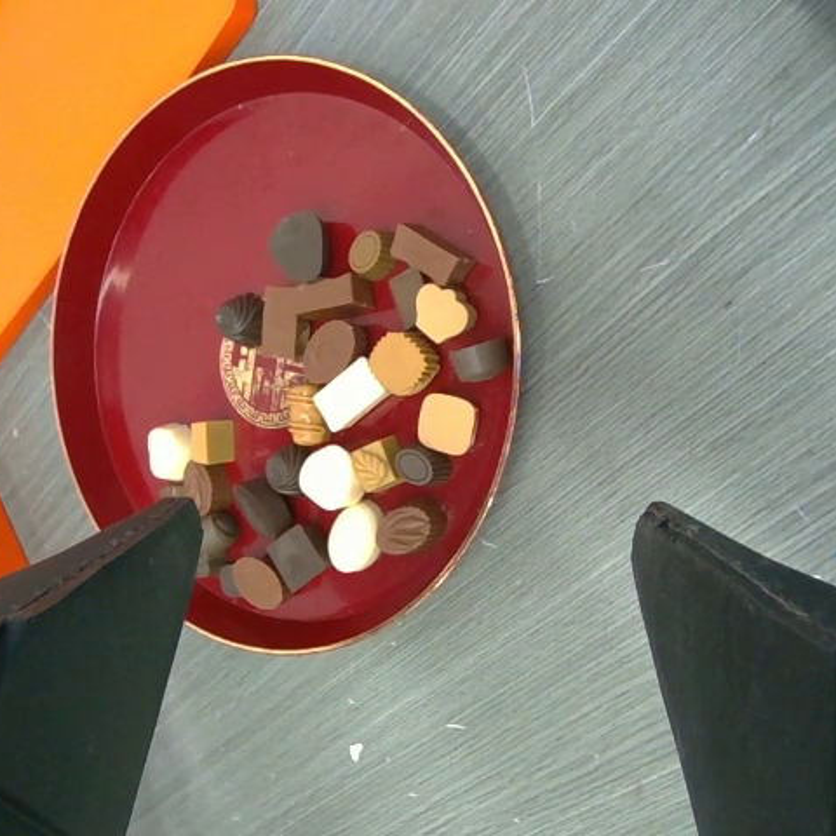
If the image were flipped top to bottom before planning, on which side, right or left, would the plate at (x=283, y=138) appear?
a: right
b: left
b: left
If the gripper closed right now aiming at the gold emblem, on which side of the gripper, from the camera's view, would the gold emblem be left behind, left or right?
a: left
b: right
a: left
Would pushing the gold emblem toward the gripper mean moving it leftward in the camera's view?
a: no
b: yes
a: no
